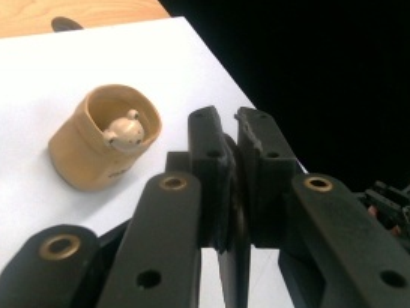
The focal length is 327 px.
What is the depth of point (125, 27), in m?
0.485
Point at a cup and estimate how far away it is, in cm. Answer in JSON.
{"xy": [101, 140], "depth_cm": 26.4}
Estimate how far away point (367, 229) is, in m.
0.065
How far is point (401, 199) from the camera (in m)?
0.450
